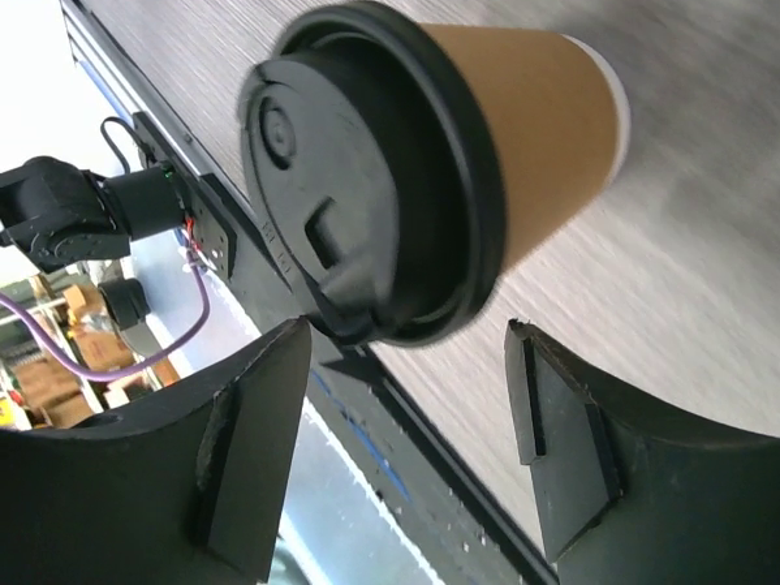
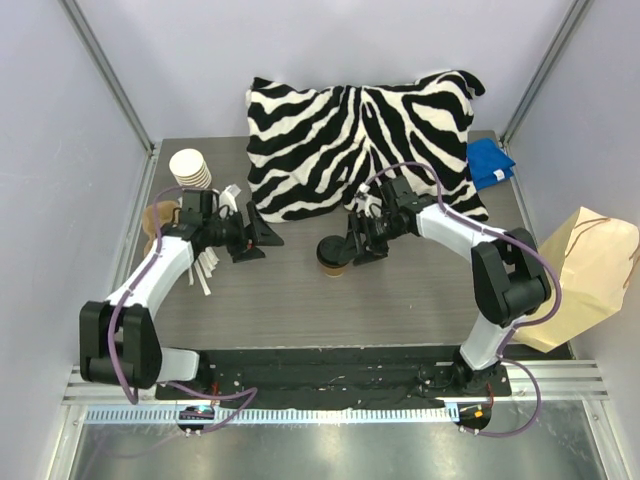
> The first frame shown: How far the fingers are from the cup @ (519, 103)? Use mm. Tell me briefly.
My estimate: 70 mm.
